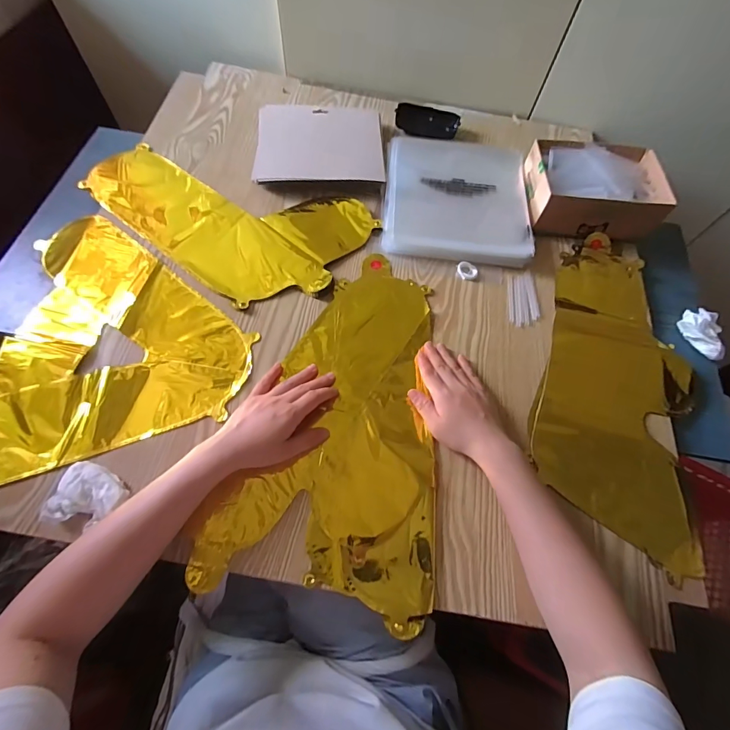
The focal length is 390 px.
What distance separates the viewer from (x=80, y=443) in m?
0.430

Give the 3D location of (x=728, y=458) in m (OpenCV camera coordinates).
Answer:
(0.463, 0.119, 0.491)

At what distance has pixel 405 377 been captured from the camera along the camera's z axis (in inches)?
19.06

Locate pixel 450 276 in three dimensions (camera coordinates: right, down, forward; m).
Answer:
(0.124, -0.127, 0.556)

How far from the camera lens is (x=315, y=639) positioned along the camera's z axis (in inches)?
17.59

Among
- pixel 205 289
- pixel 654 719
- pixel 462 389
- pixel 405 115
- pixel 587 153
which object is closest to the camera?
pixel 654 719

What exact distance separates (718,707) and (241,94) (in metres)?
1.250

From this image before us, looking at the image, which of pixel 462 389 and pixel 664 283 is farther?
pixel 664 283

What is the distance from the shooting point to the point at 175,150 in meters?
0.632

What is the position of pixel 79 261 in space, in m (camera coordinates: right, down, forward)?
(-0.391, -0.141, 0.529)

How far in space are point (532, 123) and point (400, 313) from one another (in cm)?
52.2

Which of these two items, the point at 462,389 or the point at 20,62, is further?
the point at 20,62

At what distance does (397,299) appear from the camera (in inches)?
20.85

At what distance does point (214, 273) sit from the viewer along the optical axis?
0.525m

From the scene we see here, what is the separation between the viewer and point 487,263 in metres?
0.565

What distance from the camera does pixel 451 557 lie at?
399 mm

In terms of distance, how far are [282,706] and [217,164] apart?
0.712m

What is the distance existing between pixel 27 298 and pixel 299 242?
1.265 ft

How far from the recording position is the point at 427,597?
376 millimetres

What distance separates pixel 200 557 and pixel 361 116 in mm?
681

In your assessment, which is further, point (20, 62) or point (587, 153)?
point (20, 62)

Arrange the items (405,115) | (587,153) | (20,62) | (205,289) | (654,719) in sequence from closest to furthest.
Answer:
(654,719) < (205,289) < (587,153) < (405,115) < (20,62)

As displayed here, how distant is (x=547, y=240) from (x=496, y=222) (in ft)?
0.308
